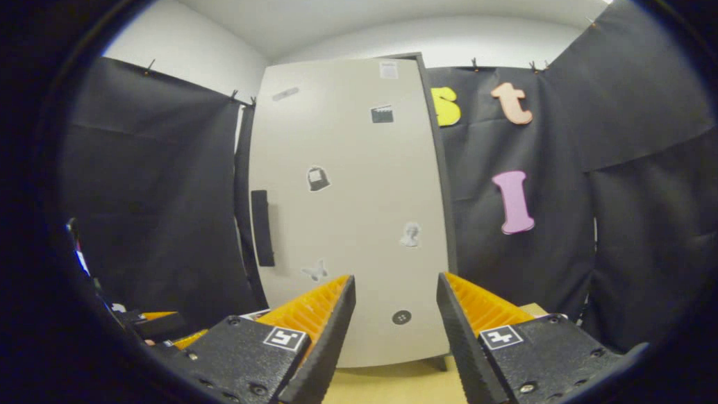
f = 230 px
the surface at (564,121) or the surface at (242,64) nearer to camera Looks like the surface at (564,121).
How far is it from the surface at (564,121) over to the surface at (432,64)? My estimate is 87.3 centimeters.
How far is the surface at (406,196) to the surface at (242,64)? Best guess: 223.4 centimeters.
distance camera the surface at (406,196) Roughly 42.7 centimeters from the viewpoint.
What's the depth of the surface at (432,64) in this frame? It's 107.6 centimeters away.
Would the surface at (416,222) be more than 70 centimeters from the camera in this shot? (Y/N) N.
